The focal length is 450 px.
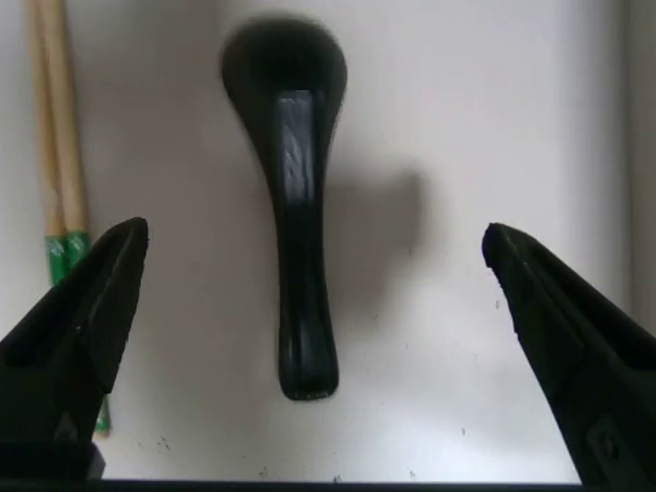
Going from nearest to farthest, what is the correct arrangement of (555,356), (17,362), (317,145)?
1. (17,362)
2. (555,356)
3. (317,145)

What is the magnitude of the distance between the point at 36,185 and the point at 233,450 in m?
0.126

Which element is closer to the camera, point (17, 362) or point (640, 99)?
point (17, 362)

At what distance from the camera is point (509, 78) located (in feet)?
0.629

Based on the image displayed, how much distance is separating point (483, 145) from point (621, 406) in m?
0.130

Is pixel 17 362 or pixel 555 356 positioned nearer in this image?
pixel 17 362

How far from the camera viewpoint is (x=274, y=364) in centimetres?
16.9

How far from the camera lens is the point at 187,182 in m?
0.171

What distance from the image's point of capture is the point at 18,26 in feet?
0.538

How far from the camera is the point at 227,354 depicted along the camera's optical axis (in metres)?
0.167

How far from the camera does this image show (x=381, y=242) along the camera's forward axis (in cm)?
17.9

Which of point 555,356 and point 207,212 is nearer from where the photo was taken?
point 555,356

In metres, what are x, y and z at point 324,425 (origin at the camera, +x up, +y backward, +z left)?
(-0.069, -0.170, 0.002)

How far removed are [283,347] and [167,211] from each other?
0.226 feet

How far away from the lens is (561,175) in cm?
19.0

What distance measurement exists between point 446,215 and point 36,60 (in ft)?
0.568

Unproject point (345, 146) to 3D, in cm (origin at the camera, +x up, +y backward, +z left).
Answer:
(4.0, -18.0, -0.6)

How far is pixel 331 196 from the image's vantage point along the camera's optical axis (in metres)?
0.177

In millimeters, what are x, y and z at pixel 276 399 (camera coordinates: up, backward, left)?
(-59, -169, 20)

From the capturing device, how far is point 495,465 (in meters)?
0.179

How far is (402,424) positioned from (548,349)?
0.091m

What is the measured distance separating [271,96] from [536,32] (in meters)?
0.121

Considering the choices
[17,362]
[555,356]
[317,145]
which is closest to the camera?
[17,362]
